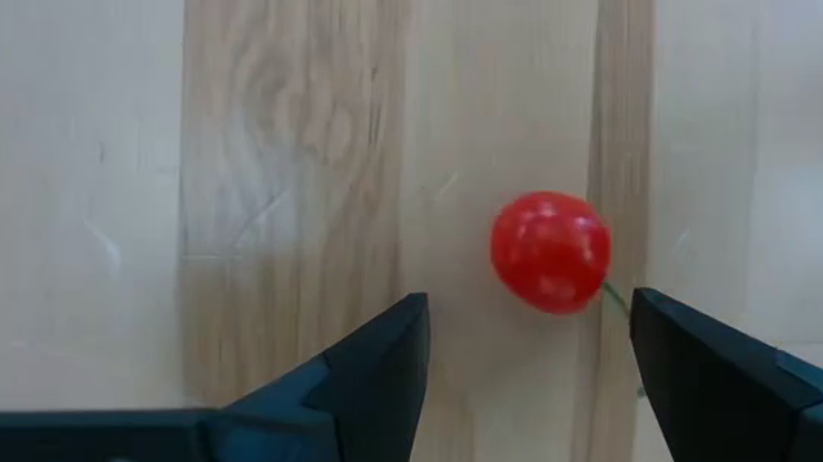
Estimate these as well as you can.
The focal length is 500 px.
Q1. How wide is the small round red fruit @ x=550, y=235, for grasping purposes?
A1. 27mm wide.

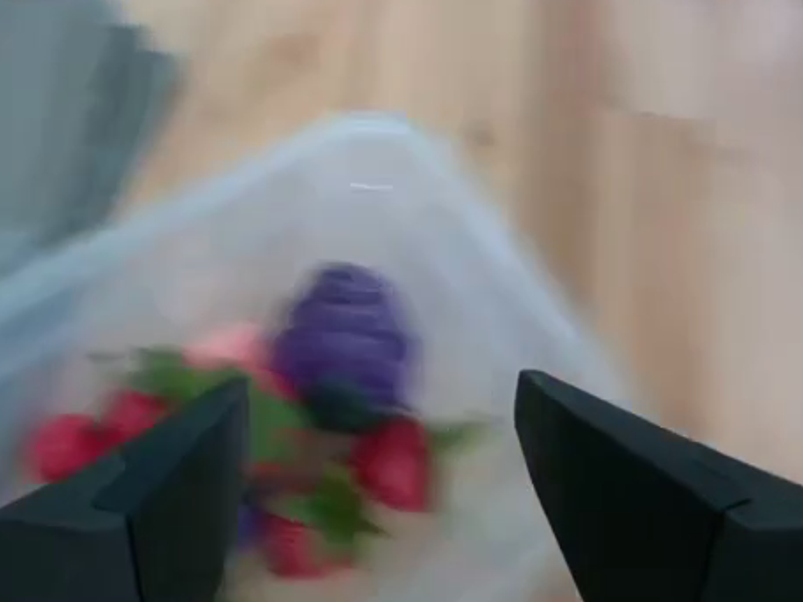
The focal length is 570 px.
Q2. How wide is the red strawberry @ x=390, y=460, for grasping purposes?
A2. 26mm wide.

